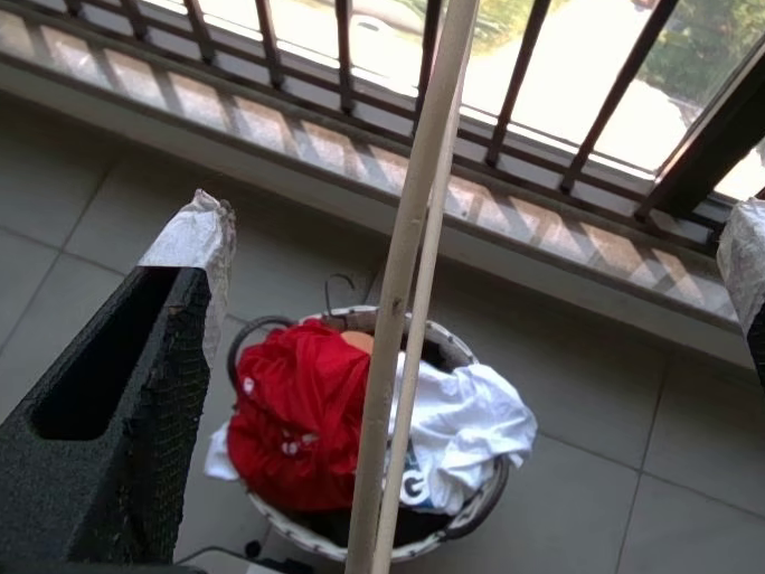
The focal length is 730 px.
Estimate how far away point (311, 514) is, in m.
0.997
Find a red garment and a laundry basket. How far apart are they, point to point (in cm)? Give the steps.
Red garment: pixel (292, 441), depth ≈ 91.6 cm
Laundry basket: pixel (352, 318), depth ≈ 105.8 cm
Gap in the image plane ≈ 15.3 cm
Depth gap = 105.8 − 91.6 = 14.2 cm
Total distance = √(gap in the image plane² + depth gap²) = √(15.3² + 14.2²) = 20.9 cm
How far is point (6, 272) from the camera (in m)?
1.380
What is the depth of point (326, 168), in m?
1.196
